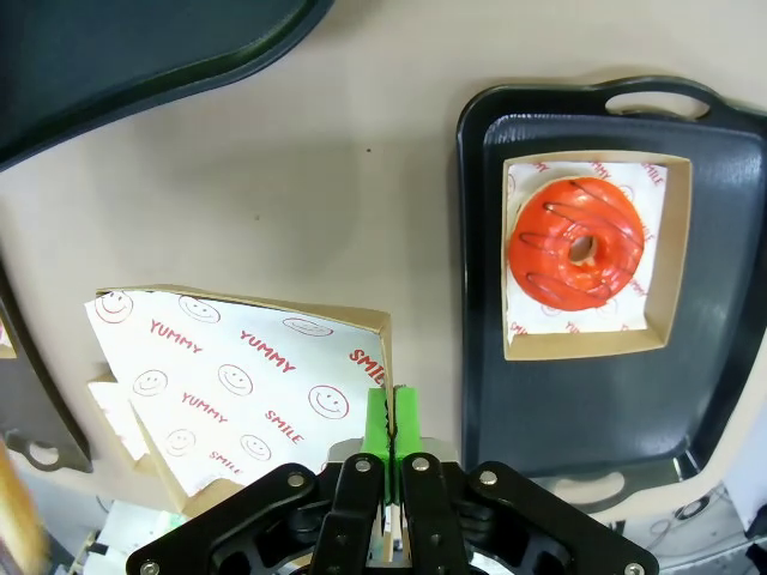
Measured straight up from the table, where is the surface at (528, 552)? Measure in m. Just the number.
0.243

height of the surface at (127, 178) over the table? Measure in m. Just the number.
0.000

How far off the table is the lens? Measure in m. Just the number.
0.294

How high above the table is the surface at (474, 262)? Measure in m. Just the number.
0.017

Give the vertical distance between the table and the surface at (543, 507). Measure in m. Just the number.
0.236

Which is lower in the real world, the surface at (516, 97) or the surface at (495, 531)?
surface at (516, 97)

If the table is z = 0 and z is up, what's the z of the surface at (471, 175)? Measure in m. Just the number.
0.018

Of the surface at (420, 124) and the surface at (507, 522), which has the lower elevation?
surface at (420, 124)

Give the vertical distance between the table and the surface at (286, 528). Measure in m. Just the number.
0.238

